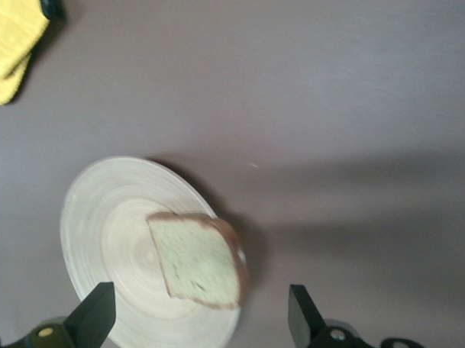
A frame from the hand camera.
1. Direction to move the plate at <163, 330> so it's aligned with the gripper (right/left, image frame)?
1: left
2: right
2
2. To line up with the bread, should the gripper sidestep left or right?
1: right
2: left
2
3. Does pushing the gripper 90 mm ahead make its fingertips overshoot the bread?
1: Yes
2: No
2
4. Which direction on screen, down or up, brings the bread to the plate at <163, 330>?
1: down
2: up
1
